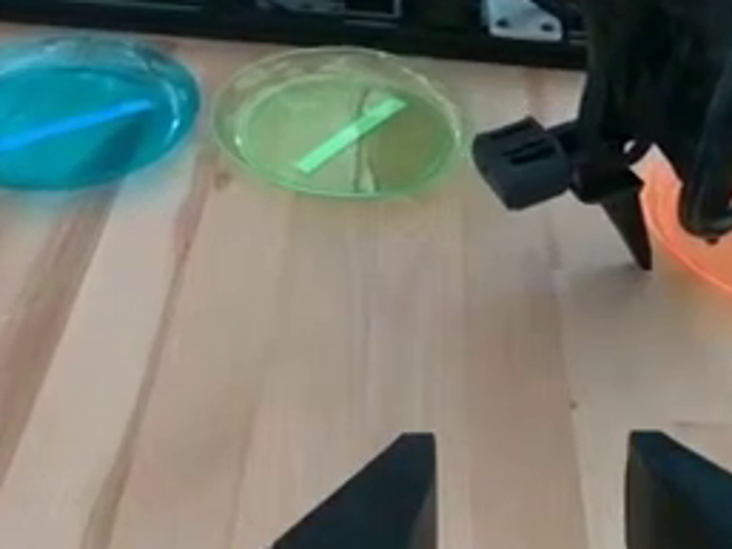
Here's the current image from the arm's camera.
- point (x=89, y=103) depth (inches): 22
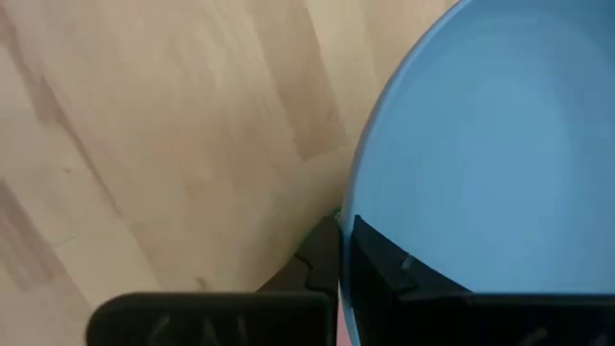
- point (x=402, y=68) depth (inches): 4
